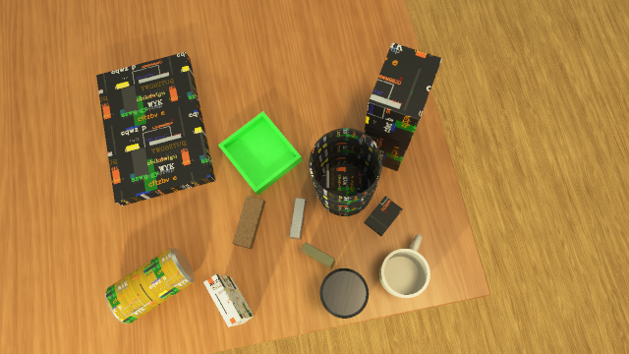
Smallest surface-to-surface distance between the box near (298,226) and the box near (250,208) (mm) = 52
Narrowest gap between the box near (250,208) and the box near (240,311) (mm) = 51
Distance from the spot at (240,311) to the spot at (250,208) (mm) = 172
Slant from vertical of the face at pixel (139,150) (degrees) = 90
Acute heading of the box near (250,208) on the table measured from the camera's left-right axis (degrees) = 76
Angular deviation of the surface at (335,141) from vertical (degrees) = 0
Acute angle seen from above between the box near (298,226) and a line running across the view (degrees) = 82
